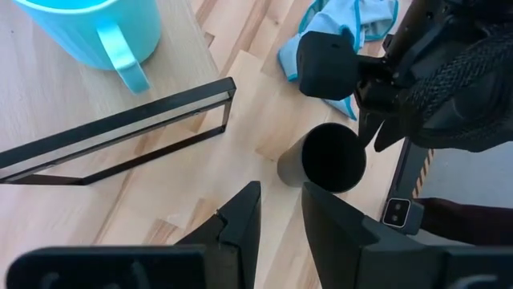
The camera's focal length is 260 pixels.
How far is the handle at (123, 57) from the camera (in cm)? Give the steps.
Physical size ≈ 1.3 cm
Opposite edges: (112, 64), (132, 53)
Size in the image = √((132 - 112)² + (64 - 53)²) = 23 px
Distance from the camera = focal length × physical size / size in the image = 260 × 1.3 / 23 = 14.7 cm
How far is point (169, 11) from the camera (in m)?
0.249
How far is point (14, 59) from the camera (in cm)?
21.6
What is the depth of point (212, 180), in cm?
37.7
